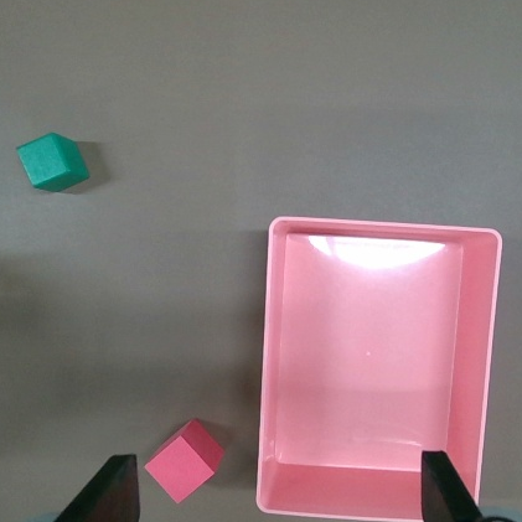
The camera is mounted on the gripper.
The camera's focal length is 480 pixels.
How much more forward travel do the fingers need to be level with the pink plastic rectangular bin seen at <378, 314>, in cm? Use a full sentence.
The axial distance from the jaws to the pink plastic rectangular bin seen at <378, 314> is 43.0 cm.

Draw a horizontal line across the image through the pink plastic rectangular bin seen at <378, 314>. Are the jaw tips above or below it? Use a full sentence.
The jaw tips appear below the pink plastic rectangular bin seen at <378, 314> in the image.

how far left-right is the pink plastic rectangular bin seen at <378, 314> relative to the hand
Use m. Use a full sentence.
To be in line with the pink plastic rectangular bin seen at <378, 314>, the fingertips should slide 0.098 m to the right.

